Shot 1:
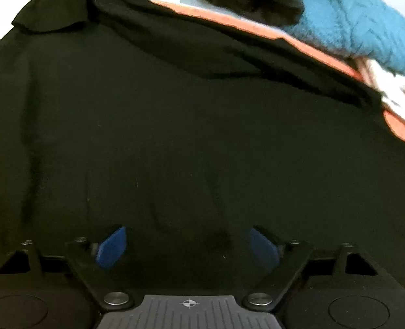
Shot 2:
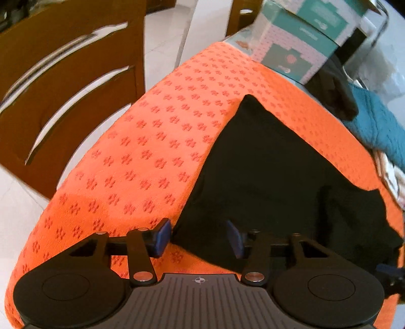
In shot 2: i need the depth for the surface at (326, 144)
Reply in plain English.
Roughly 12.0 in.
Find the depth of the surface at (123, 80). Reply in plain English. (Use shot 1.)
8.3 in from the camera.
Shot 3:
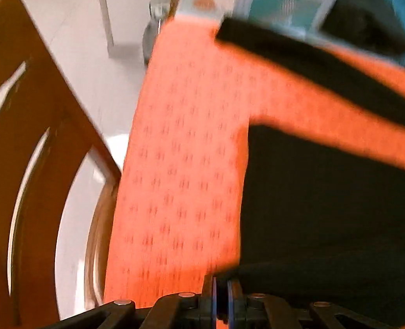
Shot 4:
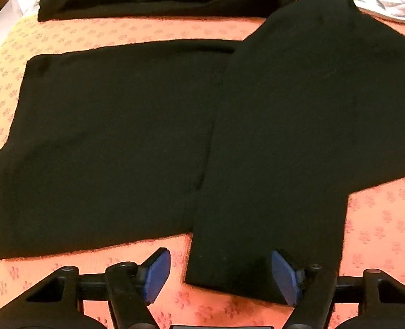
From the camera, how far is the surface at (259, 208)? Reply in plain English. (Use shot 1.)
Close to 7.8 in.
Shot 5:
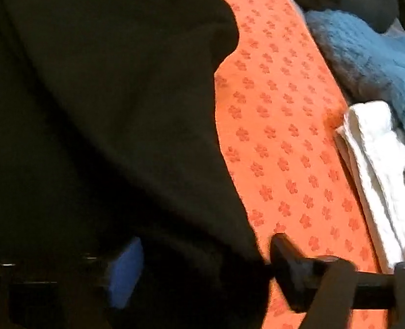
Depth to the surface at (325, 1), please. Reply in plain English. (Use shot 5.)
15.1 in, roughly.
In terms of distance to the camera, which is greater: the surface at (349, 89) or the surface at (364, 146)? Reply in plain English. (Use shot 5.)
Farther: the surface at (349, 89)
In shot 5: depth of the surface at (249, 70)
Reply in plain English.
The depth is 11.7 in.
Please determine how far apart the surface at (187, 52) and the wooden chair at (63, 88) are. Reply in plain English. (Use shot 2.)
Roughly 42.3 in in a straight line.
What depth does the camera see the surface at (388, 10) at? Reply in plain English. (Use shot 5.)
I'd say 18.1 in.
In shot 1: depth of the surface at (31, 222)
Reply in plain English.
Estimated at 5.7 in.
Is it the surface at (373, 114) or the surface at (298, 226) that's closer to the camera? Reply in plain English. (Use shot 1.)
The surface at (298, 226), by the look of it.
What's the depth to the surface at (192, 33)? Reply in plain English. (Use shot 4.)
Around 11.6 in.
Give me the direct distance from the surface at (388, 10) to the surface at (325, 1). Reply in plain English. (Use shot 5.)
Around 6.2 in.
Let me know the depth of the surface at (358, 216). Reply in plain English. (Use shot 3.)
10.3 in, roughly.
